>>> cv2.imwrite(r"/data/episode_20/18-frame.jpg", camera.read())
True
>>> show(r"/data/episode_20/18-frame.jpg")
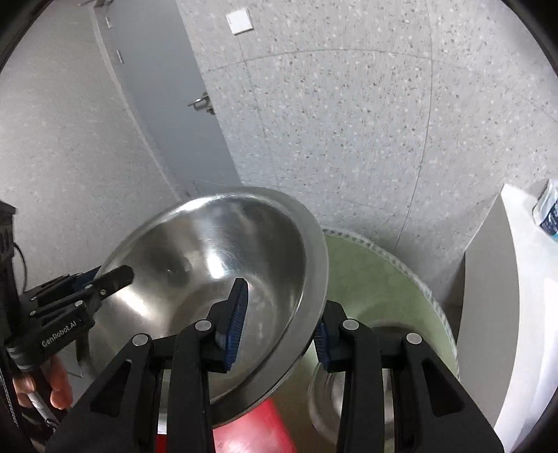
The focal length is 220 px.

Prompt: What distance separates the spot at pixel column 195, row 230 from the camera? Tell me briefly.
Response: Around 17.9 centimeters.

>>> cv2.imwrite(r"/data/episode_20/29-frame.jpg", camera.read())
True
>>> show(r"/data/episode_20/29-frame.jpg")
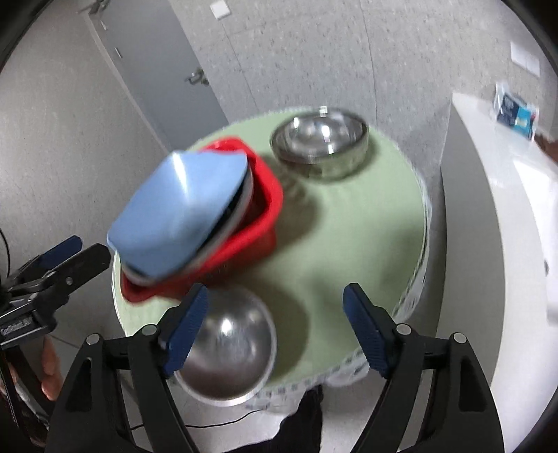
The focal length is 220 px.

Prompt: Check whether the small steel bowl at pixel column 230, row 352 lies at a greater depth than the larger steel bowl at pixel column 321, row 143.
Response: No.

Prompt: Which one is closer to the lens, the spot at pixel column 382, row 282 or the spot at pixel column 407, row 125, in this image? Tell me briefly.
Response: Going with the spot at pixel column 382, row 282.

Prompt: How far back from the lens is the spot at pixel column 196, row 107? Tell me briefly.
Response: That's 119.4 centimeters.

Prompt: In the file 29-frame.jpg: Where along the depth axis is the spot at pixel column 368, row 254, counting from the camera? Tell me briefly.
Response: The depth is 22.9 centimeters.

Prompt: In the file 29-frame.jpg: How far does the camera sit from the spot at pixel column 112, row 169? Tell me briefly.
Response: Roughly 128.9 centimeters from the viewpoint.

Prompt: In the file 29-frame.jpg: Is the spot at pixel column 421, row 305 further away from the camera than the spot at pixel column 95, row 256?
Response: Yes.

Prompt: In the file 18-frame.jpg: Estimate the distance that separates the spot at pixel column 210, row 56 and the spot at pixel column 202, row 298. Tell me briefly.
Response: I get 90.5 centimeters.

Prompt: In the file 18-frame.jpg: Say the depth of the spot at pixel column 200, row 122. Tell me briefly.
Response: Estimated at 99.4 centimeters.

